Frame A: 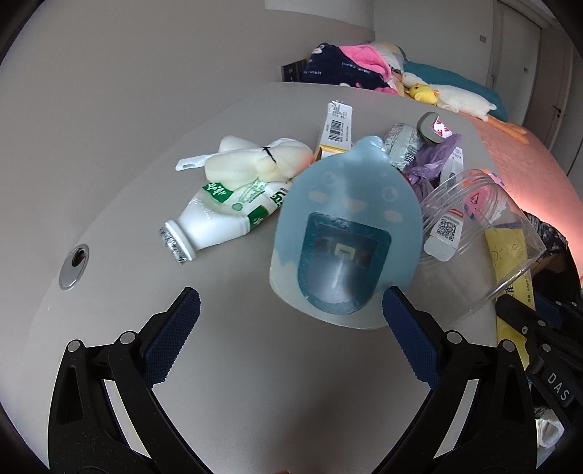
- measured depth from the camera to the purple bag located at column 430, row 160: 7.4 inches.
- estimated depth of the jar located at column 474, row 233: 6.2 inches.
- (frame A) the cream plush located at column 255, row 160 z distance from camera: 5.8 inches.
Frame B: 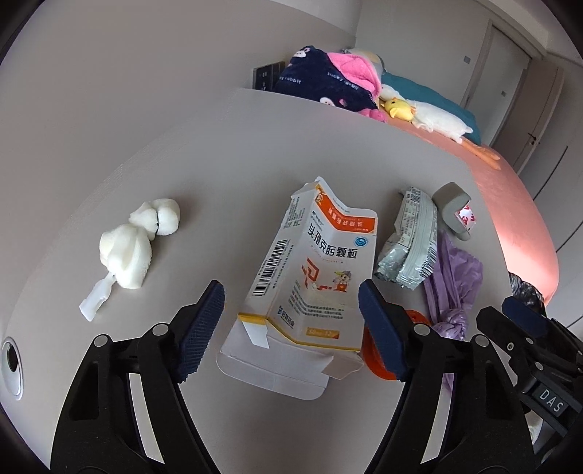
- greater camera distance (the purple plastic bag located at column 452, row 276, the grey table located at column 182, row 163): The grey table.
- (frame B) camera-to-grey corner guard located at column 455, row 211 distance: 5.9 inches.
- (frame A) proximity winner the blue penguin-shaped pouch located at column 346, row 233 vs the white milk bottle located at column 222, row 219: The blue penguin-shaped pouch.
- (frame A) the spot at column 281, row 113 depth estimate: 13.0 inches.
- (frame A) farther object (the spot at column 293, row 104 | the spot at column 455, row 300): The spot at column 293, row 104.
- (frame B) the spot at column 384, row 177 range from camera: 9.5 inches.
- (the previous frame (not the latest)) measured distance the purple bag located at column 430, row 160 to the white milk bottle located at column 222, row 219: 7.9 inches.
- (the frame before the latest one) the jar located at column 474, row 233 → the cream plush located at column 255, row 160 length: 7.9 inches.
